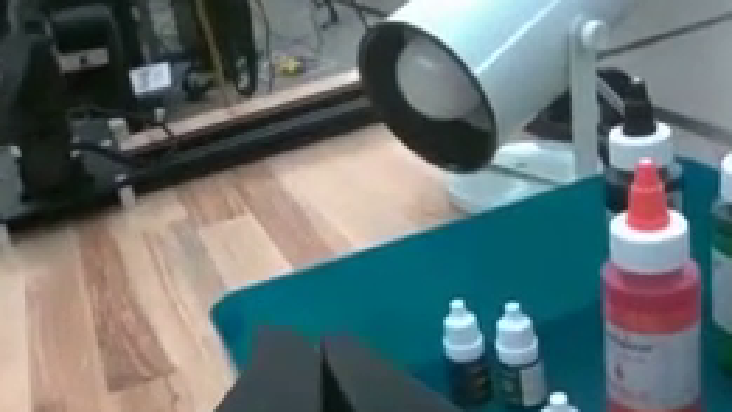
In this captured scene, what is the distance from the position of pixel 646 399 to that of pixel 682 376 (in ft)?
0.05

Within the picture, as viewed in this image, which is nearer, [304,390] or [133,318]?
[304,390]

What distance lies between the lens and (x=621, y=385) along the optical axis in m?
0.38

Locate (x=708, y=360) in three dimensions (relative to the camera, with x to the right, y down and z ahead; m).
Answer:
(0.152, 0.070, 0.439)

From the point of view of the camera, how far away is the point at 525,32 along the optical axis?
0.55 meters

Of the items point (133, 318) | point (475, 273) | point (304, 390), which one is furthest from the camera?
point (133, 318)

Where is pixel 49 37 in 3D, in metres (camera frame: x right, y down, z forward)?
(-0.200, -0.106, 0.550)

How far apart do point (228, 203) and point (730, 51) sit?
127.28 inches

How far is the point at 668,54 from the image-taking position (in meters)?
3.65

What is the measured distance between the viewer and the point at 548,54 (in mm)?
562

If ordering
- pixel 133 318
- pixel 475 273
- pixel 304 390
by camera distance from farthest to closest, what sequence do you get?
pixel 133 318 > pixel 475 273 > pixel 304 390

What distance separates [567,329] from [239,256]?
0.24 m

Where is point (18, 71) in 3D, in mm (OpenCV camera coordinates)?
(-210, -82, 525)

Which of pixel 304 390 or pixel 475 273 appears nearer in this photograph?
pixel 304 390

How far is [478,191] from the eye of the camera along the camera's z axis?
0.63 meters

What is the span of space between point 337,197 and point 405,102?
0.396 feet

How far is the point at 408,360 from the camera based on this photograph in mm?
476

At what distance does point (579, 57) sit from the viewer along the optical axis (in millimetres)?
571

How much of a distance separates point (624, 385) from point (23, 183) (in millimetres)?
535

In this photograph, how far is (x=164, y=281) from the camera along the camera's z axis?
2.002 ft

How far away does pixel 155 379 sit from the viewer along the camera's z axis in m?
0.50

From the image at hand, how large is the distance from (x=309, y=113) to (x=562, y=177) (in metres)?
0.29
